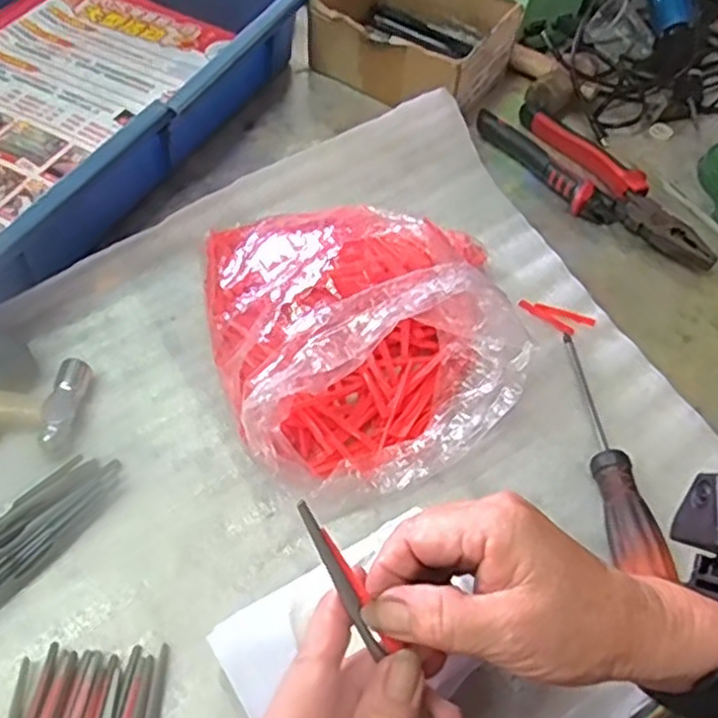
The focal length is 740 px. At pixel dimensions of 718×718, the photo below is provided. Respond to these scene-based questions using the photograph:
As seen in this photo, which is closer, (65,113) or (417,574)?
(417,574)

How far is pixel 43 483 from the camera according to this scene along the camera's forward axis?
436 millimetres

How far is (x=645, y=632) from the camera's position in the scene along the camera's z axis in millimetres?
266

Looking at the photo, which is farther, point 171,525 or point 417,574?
point 171,525

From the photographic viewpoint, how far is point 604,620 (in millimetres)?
262

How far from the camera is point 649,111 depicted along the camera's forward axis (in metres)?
0.692

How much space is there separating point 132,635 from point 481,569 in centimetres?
21.9

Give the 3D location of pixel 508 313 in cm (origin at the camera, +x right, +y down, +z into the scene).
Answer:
(8.6, -2.6, 42.3)

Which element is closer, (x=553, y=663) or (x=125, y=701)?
(x=553, y=663)

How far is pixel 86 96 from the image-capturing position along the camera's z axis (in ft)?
2.118

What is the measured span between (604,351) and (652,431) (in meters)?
0.064

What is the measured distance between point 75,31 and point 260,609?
593mm

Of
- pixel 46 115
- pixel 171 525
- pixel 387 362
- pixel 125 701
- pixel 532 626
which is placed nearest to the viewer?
pixel 532 626

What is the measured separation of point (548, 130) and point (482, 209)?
110 mm

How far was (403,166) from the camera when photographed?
60.8 centimetres

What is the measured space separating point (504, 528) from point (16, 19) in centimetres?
70.1

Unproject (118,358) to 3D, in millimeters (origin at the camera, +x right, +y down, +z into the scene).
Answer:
(-161, -1, 492)

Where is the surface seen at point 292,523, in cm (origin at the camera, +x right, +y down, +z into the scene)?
(-3.8, 9.6, 42.8)

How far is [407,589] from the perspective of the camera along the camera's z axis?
0.895 feet

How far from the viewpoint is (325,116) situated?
2.170 feet

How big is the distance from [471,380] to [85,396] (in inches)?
9.58

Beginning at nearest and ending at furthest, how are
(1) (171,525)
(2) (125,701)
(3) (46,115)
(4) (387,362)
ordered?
(2) (125,701) < (1) (171,525) < (4) (387,362) < (3) (46,115)

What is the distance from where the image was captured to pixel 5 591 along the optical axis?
0.398 m
